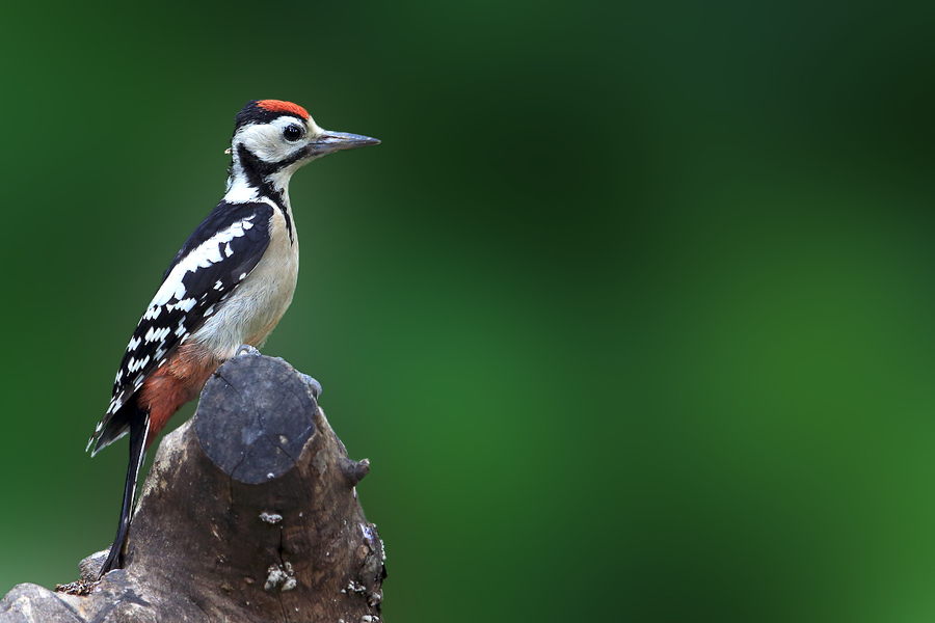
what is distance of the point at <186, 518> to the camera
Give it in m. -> 0.425 meters.
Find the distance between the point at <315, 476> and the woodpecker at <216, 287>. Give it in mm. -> 125 millimeters.
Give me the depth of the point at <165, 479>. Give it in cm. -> 42.6 centimeters.
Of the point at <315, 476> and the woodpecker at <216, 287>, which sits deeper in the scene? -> The woodpecker at <216, 287>.
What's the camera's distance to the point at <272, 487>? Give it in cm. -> 41.2 centimeters.
